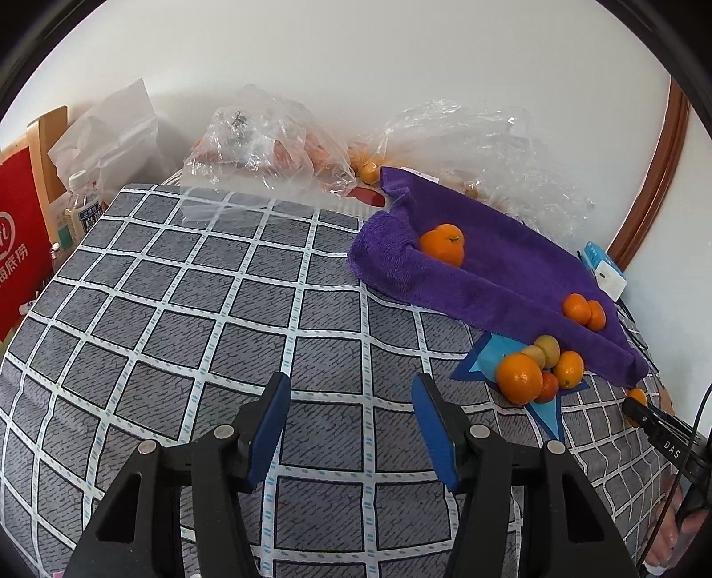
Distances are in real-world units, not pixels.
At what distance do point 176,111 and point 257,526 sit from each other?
0.60 m

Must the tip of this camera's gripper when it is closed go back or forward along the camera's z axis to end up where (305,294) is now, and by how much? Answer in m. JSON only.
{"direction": "forward", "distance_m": 0.046}

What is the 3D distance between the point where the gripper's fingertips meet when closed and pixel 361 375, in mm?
13

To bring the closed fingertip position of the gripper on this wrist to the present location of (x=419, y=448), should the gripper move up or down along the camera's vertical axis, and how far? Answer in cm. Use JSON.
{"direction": "down", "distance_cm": 3.6}

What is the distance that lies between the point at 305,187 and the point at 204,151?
115 mm

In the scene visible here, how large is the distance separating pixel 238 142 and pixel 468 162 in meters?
0.34

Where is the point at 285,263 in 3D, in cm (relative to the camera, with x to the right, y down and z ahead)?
(-4.8, -3.3, 19.2)

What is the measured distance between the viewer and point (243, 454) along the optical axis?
66 mm

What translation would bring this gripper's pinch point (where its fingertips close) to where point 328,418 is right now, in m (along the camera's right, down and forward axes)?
(-0.011, 0.017, -0.007)

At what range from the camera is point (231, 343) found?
13.9 cm

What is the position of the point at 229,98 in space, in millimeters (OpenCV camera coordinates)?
(-209, -363, 332)

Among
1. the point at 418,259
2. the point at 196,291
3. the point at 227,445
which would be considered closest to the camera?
the point at 227,445

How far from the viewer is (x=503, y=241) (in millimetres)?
332

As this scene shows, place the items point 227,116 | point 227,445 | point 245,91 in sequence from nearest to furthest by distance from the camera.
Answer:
point 227,445 → point 227,116 → point 245,91

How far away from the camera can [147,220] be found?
0.593ft

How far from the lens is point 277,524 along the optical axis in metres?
0.08

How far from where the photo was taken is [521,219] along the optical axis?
1.156ft

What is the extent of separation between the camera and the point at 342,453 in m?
0.11

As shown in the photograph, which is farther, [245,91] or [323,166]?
[245,91]

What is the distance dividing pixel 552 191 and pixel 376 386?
47.1cm

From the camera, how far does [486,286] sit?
0.18 m

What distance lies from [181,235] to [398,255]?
16.9cm

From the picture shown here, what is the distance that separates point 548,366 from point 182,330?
10.33 inches

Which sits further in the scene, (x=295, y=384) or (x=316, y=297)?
(x=316, y=297)

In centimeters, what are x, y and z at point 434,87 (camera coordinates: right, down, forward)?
(13.6, -36.2, 32.4)

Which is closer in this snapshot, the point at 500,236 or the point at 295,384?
the point at 295,384

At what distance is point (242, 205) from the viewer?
217 millimetres
